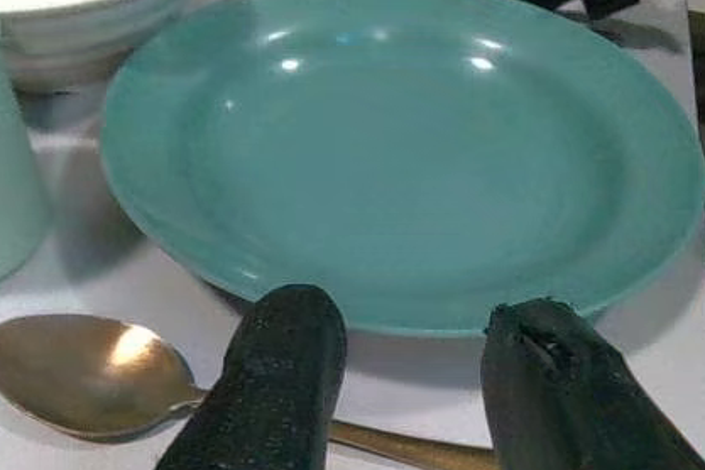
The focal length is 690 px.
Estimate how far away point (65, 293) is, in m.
0.246
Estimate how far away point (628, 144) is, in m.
0.284
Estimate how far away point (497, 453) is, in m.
0.098
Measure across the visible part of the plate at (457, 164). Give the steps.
True size ≈ 22.3 cm
Opposite edges: (105, 114), (702, 199)
Size in pixels = √((702 − 105)² + (199 − 114)²) = 603 px
